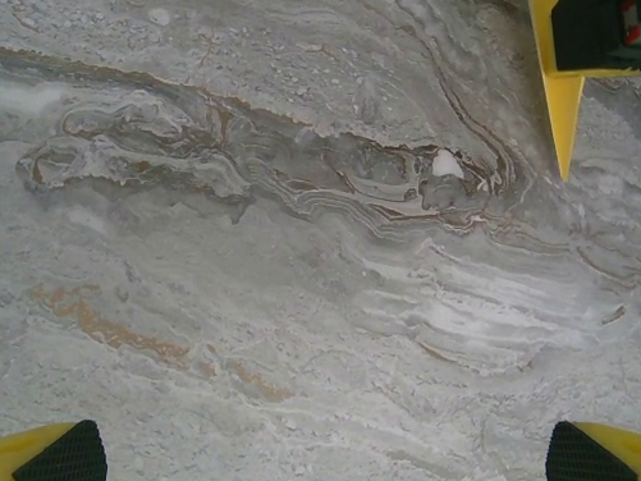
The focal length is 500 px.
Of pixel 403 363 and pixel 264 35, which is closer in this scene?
pixel 403 363

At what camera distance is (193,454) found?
219 millimetres

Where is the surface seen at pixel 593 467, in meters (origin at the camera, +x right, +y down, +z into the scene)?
(0.043, 0.036, 0.077)

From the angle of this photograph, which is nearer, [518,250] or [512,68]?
[518,250]

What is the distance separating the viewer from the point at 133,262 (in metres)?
0.231

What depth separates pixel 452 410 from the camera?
0.876 ft

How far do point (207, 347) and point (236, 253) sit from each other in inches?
1.86

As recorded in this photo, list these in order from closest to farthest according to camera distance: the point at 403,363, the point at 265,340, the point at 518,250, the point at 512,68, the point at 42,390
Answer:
the point at 42,390, the point at 265,340, the point at 403,363, the point at 518,250, the point at 512,68

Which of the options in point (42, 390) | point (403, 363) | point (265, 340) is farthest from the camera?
point (403, 363)

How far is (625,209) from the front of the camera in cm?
34.9

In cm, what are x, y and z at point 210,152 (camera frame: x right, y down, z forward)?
(-5.6, -4.4, 25.7)

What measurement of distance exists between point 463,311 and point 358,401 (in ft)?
0.267

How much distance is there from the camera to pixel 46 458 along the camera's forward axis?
7.4 centimetres

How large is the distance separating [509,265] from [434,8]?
174 millimetres

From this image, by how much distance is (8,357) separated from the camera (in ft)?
0.673

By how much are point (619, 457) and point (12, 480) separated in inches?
3.38

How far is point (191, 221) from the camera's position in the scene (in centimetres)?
24.5

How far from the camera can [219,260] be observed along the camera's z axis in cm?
24.5

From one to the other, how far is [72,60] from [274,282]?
146 mm

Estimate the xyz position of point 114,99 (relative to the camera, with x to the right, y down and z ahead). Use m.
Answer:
(-0.101, -0.069, 0.247)

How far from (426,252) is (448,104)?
99 mm

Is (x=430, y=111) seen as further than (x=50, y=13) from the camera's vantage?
Yes

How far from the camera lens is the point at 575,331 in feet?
1.011
